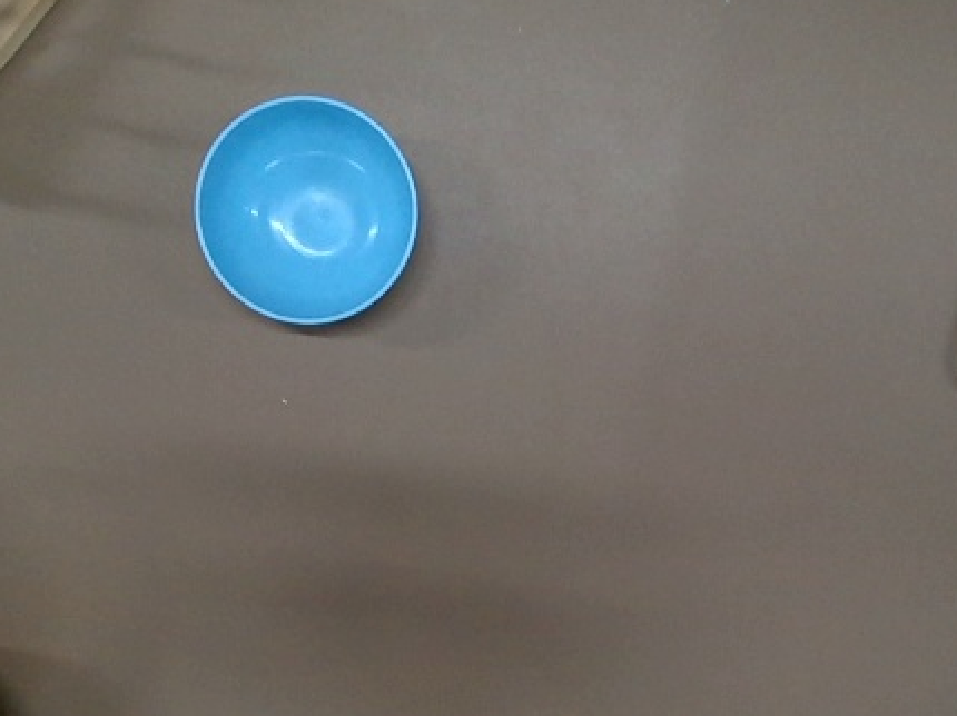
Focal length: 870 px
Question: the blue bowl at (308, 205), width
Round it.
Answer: About 13cm

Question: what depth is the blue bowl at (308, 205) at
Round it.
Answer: About 55cm

